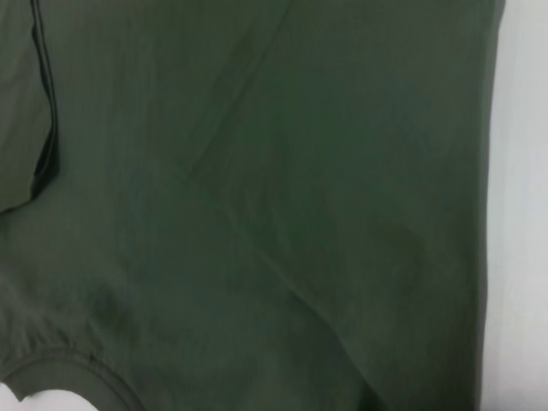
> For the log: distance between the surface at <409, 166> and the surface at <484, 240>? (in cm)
4.0 centimetres
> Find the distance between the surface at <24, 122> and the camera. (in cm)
41.5 centimetres
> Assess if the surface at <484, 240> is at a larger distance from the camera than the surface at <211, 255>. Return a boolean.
false
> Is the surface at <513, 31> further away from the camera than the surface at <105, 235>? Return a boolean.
false
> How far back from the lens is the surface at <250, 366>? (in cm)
25.0 centimetres
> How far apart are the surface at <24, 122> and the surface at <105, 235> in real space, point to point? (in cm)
14.8 centimetres
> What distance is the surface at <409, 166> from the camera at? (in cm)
20.7 centimetres
